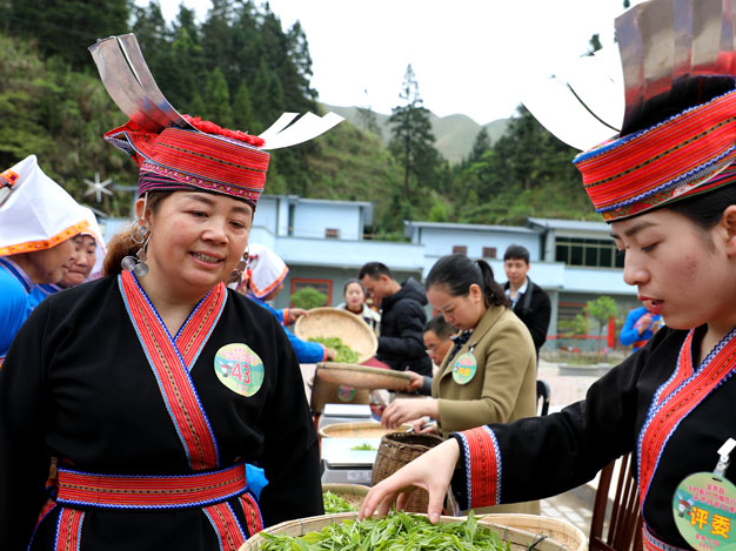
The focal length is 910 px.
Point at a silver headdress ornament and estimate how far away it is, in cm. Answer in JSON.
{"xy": [161, 112], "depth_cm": 134.4}
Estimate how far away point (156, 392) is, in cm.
125.2
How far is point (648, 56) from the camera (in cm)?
102.8
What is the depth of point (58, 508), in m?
1.262
